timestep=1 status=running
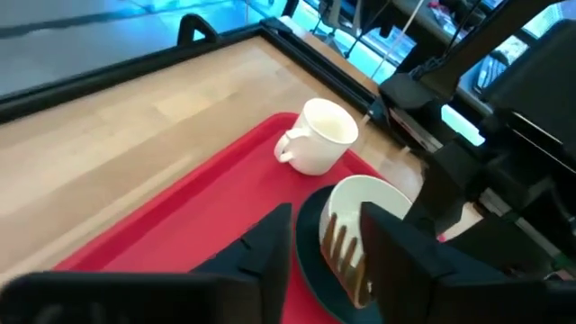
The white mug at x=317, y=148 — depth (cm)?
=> 40.5 centimeters
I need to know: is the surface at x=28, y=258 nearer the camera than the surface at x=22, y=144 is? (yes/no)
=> Yes
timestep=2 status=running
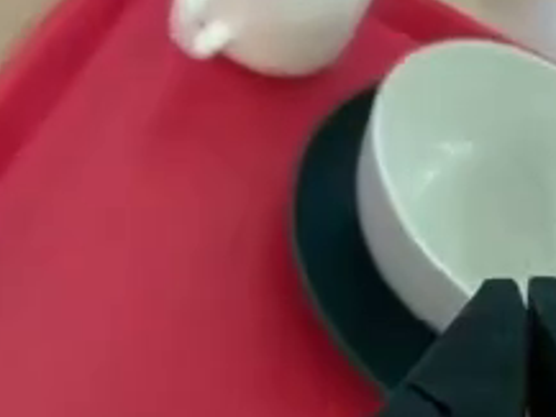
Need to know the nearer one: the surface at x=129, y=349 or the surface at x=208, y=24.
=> The surface at x=129, y=349
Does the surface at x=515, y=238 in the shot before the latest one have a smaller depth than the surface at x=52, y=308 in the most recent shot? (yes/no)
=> Yes
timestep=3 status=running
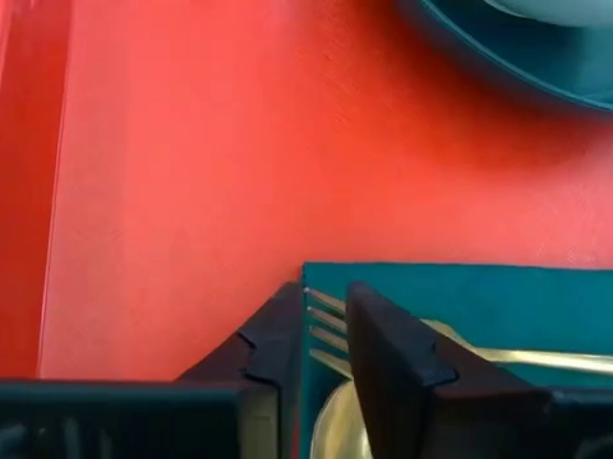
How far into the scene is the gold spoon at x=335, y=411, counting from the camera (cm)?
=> 12.1 centimeters
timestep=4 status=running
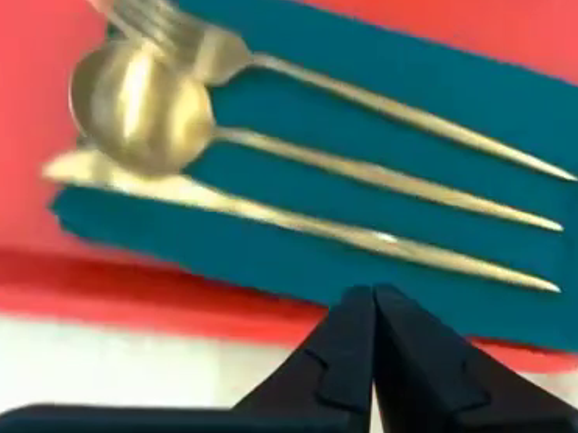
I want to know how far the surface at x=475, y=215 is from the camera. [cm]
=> 22.6 centimeters
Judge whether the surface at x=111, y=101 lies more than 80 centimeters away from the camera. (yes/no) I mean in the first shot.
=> No
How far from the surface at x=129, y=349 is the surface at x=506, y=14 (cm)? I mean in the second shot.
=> 34.5 centimeters
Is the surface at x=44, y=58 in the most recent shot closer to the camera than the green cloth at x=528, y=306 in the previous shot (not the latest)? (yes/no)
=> No
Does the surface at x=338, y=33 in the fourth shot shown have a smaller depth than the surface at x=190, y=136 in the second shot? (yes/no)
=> Yes
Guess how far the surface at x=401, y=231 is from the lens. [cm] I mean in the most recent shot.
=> 22.0 centimeters
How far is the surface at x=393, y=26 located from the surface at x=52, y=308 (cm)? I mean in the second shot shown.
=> 26.5 centimeters
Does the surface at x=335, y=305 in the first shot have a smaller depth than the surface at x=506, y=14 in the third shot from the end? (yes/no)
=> Yes
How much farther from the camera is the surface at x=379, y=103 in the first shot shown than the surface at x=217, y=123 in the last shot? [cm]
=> 44.5 centimeters
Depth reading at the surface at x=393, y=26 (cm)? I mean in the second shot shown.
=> 49.8 centimeters
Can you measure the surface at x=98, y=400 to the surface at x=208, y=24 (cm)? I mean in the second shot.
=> 17.7 centimeters
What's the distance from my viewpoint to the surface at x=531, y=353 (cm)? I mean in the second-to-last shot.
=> 14.5 centimeters
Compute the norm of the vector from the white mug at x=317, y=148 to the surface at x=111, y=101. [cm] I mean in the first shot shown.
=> 28.9 centimeters
